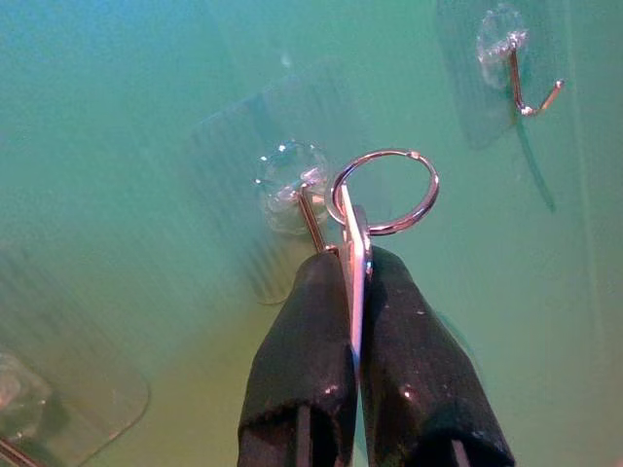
Query: What's the camera's distance to the spot at (171, 74)? Answer in centimeters. Number only.
Result: 9.1
Query: nearer the camera? the spot at (295, 350) or the spot at (222, 54)
Result: spot at (295, 350)
Query: What's the camera depth reading for the key at (355, 259)? Answer in centimeters. Number only.
Result: 7.9
Query: Between the spot at (572, 48) and the spot at (356, 207), which is nearer the lens?
Result: spot at (356, 207)
Query: Figure out whether the spot at (248, 23) or the spot at (351, 377) is nearer the camera.
Result: spot at (351, 377)
